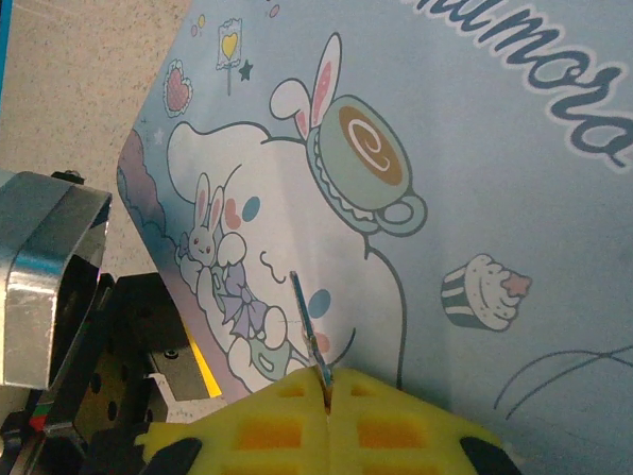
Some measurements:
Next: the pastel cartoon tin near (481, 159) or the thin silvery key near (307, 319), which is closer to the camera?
pastel cartoon tin
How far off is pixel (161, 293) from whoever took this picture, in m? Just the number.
0.162
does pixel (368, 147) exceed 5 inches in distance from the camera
no
